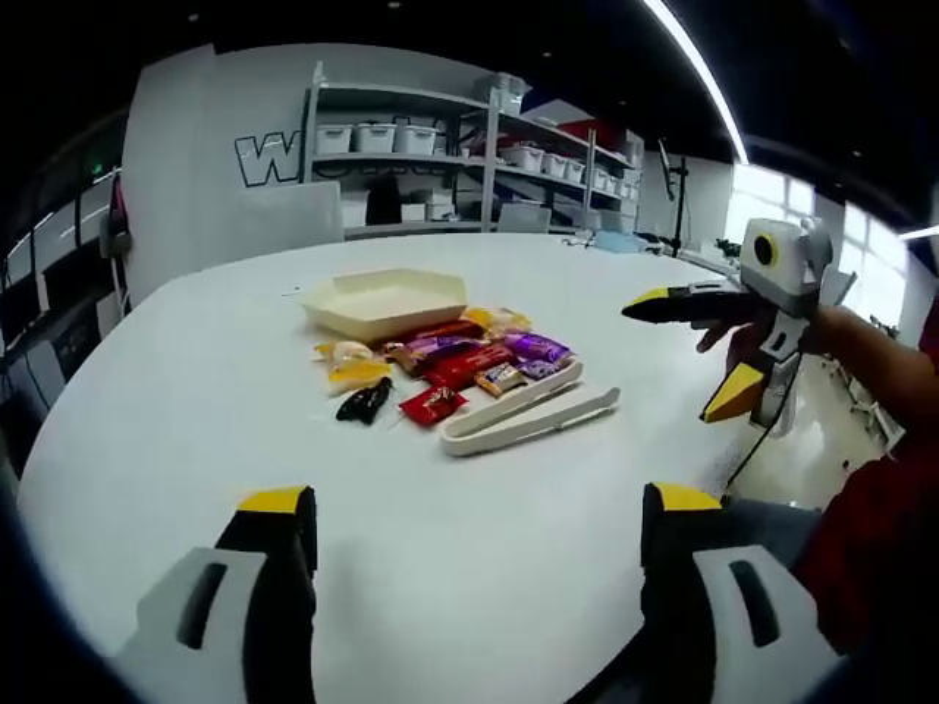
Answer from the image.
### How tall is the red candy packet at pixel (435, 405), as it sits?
0.015 m

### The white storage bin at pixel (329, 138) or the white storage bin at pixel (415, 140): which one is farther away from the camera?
the white storage bin at pixel (415, 140)

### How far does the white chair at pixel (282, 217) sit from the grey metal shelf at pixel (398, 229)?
1.314 m

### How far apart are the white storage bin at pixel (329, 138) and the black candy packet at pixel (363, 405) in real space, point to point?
2.177 m

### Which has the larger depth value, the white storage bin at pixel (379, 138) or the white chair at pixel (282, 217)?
the white storage bin

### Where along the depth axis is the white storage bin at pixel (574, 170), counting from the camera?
2.839 m

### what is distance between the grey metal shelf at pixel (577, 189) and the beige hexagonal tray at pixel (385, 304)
3.608 m

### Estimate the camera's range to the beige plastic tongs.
0.226 m

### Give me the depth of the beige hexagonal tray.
0.396 m

